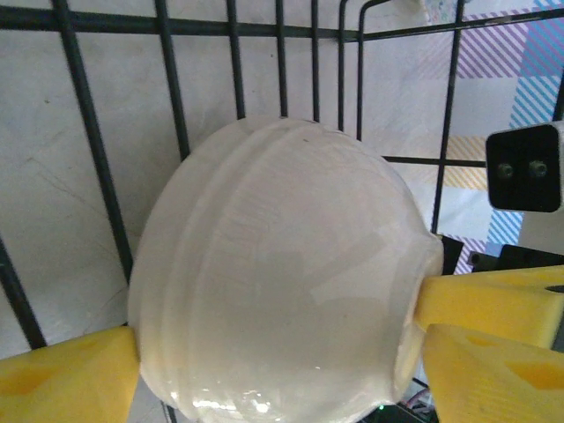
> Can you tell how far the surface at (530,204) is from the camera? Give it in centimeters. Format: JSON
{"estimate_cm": 16.9}
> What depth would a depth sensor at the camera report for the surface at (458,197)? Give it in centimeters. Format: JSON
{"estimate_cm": 59.1}
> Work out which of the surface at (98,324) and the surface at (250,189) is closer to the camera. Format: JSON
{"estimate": "surface at (250,189)"}
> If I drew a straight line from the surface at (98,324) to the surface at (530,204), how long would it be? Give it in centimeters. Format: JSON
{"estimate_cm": 19.7}
